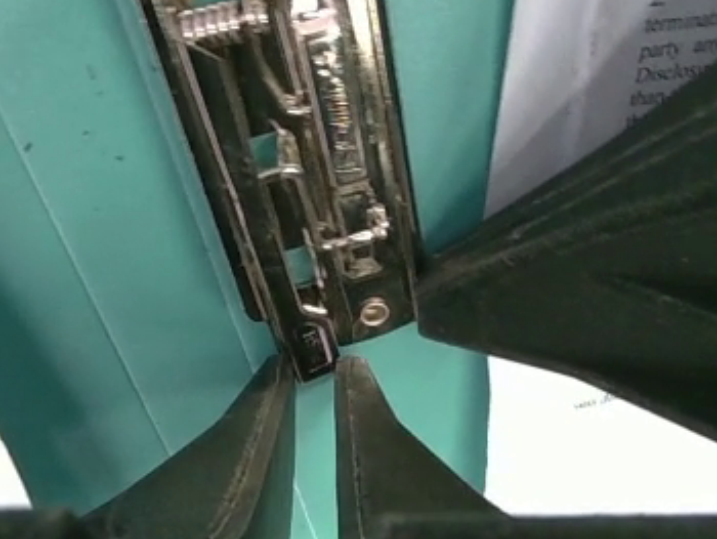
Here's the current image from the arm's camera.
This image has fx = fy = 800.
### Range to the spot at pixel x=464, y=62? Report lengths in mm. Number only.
125

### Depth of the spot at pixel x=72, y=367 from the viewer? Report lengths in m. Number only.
0.138

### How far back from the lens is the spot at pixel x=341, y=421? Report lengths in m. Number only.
0.107

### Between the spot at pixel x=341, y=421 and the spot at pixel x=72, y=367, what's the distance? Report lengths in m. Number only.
0.057

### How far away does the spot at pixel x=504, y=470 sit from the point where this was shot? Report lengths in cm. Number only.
18.7

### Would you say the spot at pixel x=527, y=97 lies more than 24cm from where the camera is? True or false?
False

